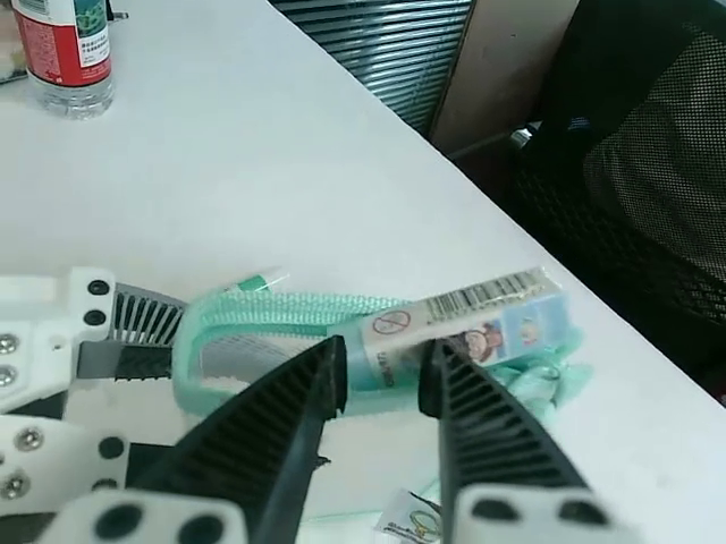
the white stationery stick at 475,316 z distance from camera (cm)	14.7
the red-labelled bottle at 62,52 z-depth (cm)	42.7
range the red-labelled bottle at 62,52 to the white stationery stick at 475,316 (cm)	43.7
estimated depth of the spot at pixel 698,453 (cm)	41.4
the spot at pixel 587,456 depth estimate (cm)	38.4
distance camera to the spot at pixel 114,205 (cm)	40.3
